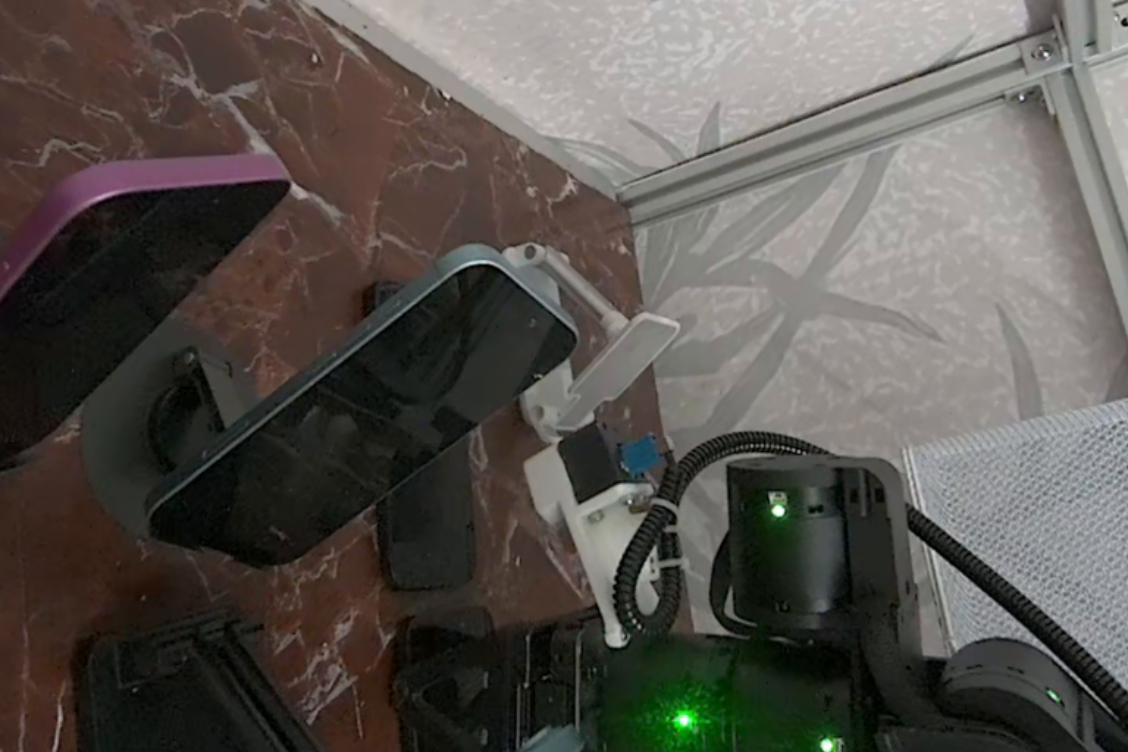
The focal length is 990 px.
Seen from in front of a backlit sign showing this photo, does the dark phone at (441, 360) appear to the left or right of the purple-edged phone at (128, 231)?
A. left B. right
B
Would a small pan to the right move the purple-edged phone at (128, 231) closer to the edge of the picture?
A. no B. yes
B
